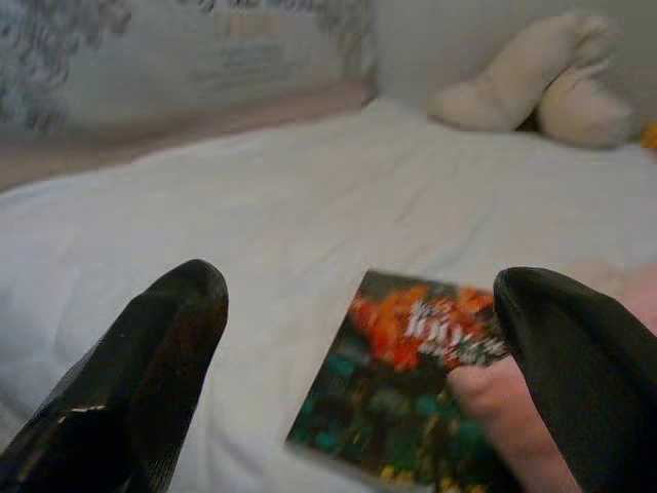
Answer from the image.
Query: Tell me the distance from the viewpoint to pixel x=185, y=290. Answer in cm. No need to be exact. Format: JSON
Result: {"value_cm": 8}
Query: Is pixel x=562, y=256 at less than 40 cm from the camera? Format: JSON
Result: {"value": false}
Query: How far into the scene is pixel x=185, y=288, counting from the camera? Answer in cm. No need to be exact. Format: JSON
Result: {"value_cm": 8}
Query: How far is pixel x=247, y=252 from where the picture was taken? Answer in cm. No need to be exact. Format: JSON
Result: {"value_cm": 46}
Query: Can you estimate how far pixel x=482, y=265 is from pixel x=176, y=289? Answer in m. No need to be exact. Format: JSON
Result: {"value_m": 0.44}
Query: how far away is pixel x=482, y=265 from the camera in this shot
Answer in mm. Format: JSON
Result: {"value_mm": 468}
